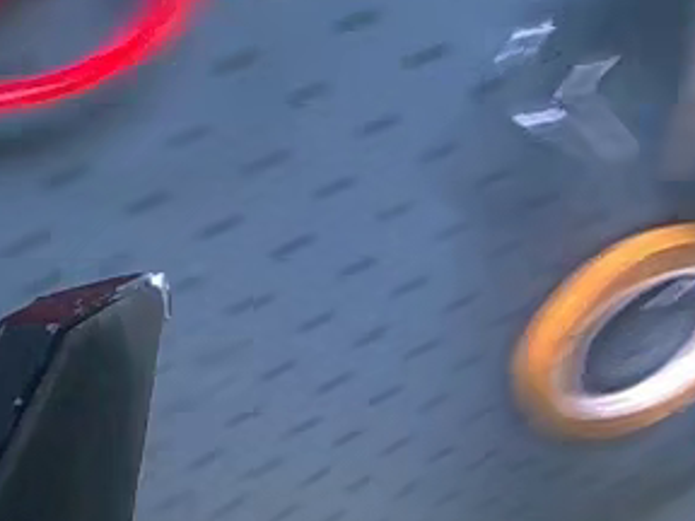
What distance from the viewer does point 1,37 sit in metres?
0.210

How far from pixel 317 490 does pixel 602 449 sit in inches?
4.94

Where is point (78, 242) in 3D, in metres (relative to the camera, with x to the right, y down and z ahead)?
(-0.071, -0.005, 0.259)

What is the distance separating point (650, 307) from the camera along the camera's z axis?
1.128ft

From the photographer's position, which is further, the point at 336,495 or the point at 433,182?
the point at 336,495

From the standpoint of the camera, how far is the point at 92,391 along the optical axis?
8.5 cm

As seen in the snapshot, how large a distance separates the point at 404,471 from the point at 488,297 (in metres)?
0.096

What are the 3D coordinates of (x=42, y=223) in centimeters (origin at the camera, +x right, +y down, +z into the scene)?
(-7.8, -1.0, 25.1)

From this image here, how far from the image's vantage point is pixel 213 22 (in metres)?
0.225

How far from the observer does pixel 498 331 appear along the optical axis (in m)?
0.339

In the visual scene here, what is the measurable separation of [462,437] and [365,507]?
0.167 ft

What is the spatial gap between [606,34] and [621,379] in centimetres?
16.4

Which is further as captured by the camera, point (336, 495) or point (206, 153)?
point (336, 495)

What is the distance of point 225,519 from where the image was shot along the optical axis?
370 mm

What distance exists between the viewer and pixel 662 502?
453 mm

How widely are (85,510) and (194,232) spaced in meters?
0.189

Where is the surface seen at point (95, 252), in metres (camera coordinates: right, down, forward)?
(-0.068, -0.002, 0.263)

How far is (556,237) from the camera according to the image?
31.2 cm

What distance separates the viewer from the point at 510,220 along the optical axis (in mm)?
302
